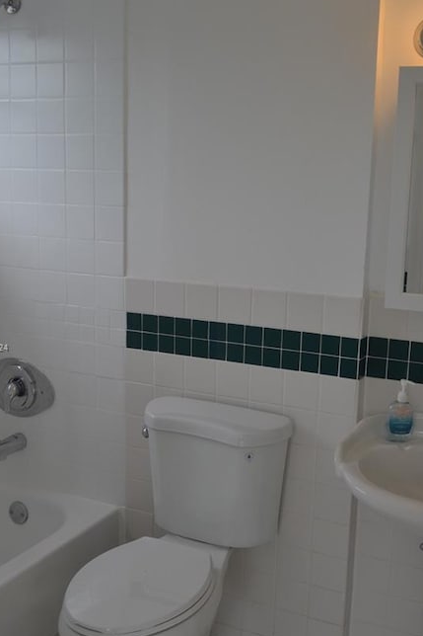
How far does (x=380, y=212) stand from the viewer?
7.96 feet

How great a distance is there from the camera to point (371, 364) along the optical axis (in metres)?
2.53

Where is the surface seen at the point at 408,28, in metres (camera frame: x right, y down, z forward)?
(0.53, -0.78, 2.34)

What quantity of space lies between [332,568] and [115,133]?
1531mm

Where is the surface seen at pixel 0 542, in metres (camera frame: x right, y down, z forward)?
(-0.78, 0.83, 3.12)

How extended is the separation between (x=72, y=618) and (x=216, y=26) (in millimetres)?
1721

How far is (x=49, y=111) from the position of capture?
2.83m

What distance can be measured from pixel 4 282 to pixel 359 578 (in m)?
1.58

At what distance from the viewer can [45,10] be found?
2780 millimetres

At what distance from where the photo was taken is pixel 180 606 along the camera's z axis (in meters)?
2.22

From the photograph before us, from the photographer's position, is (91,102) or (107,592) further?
(91,102)

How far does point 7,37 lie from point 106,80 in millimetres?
421

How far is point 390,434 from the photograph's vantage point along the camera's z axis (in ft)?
8.00

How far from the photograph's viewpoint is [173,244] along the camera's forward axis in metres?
2.72

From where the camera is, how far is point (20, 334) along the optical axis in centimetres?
304

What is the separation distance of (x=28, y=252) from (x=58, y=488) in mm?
860

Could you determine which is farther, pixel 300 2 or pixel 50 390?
pixel 50 390

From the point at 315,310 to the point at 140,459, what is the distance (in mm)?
835

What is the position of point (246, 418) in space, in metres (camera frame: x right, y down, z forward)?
(0.10, 0.30, 2.58)

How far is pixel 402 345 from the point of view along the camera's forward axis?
8.11 feet
